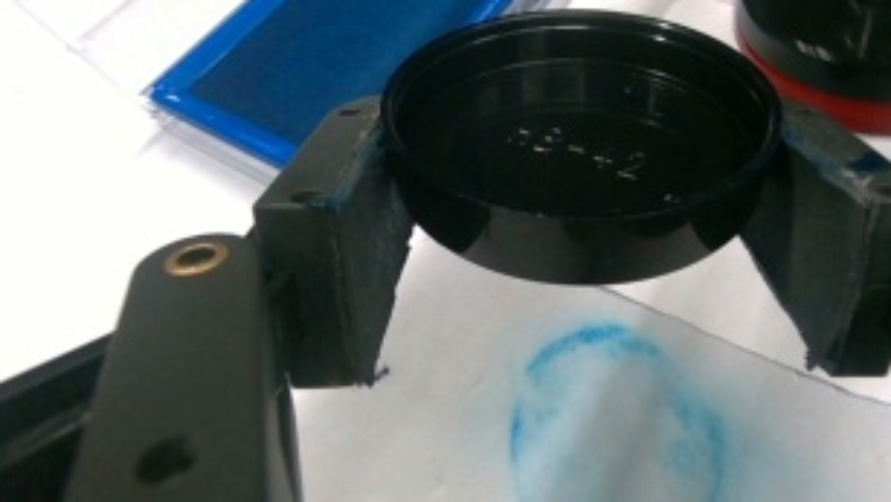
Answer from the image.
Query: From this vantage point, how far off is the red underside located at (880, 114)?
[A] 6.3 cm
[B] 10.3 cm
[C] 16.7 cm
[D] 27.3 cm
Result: B
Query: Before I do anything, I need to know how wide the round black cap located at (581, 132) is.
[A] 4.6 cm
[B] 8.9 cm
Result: A
